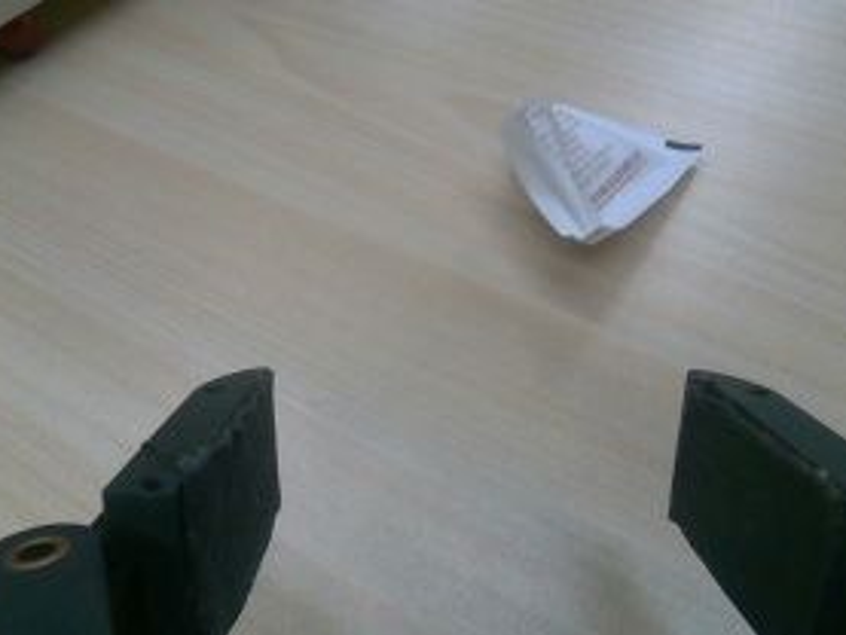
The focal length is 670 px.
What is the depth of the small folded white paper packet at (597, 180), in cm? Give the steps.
Actual size ≈ 3.8 cm
Endpoints: (509, 154), (659, 199)
Size in the image = √((659 - 509)² + (199 - 154)²) = 157 px
Depth = focal length · actual size / size in the image = 670 · 3.8 / 157 = 16.2 cm
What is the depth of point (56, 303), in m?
0.158
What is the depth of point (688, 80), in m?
0.207
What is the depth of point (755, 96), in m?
0.202
